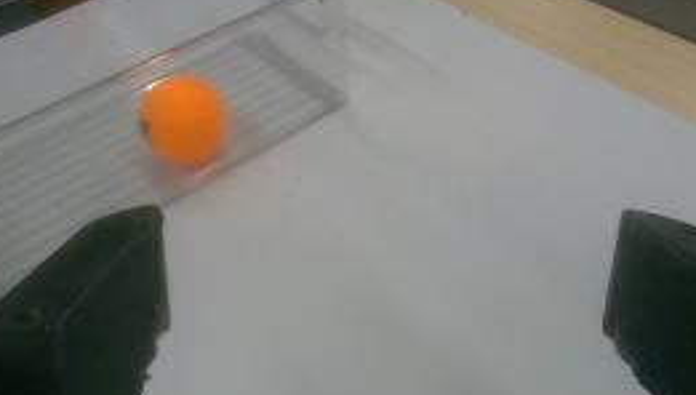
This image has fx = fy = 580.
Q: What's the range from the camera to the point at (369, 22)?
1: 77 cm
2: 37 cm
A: 2
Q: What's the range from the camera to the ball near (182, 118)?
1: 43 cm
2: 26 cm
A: 2
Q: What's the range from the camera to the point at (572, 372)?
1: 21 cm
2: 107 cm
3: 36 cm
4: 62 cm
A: 1
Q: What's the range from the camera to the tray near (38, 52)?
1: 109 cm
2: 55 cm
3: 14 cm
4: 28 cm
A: 4
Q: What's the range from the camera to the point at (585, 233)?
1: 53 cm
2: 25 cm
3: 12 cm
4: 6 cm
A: 2
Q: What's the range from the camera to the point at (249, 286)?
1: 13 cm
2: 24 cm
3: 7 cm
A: 2
